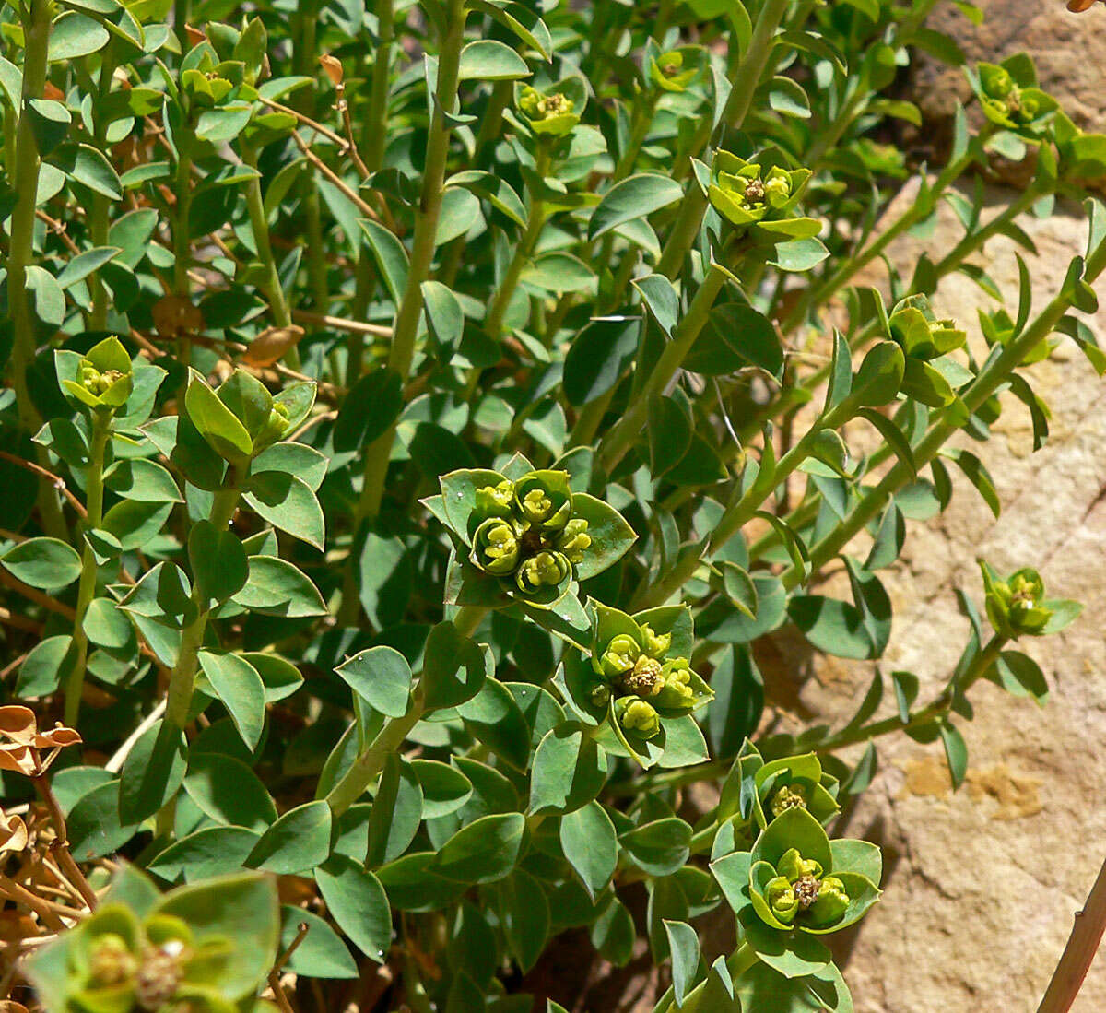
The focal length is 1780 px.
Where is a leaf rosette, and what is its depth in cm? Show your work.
Pixel: (759, 197)
Endpoints: (711, 167), (817, 233)
Size in pixels = √((817 − 711)² + (233 − 167)²) = 125 px
Physical size ≈ 2.1 cm
Depth = focal length × physical size ÷ size in pixels = 1780 × 2.1 ÷ 125 = 29.9 cm
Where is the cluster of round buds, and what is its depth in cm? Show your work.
Pixel: (529, 531)
Endpoints: (505, 479), (554, 586)
Size in pixels = √((554 − 505)² + (586 − 479)²) = 118 px
Physical size ≈ 1.8 cm
Depth = focal length × physical size ÷ size in pixels = 1780 × 1.8 ÷ 118 = 27.2 cm
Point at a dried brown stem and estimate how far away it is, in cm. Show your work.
Pixel: (64, 842)
Endpoints: (39, 774), (92, 911)
Size in pixels = √((92 − 39)² + (911 − 774)²) = 147 px
Physical size ≈ 2.4 cm
Depth = focal length × physical size ÷ size in pixels = 1780 × 2.4 ÷ 147 = 29.1 cm
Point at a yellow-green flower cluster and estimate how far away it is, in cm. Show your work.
Pixel: (641, 674)
Endpoints: (596, 608), (675, 715)
Size in pixels = √((675 − 596)² + (715 − 608)²) = 133 px
Physical size ≈ 2.1 cm
Depth = focal length × physical size ÷ size in pixels = 1780 × 2.1 ÷ 133 = 28.1 cm
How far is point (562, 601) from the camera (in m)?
0.273
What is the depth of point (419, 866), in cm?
31.6
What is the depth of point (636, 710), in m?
0.280
